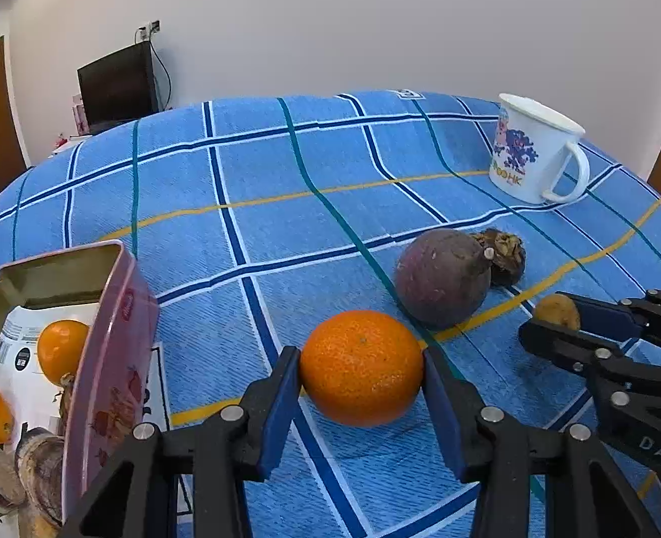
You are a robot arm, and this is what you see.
The depth at the open pink tin box at pixel x=105, y=330 is 105 mm.
A straight line from the open pink tin box at pixel x=105, y=330 to the round orange fruit at pixel x=362, y=367 would be 108 mm long.
Of pixel x=351, y=191 and pixel x=257, y=326, the camera is farther from pixel x=351, y=191.
In camera coordinates, pixel x=141, y=396 has a depth of 123 mm.
Straight-line distance, pixel x=316, y=28 to pixel x=257, y=326: 1281 mm.
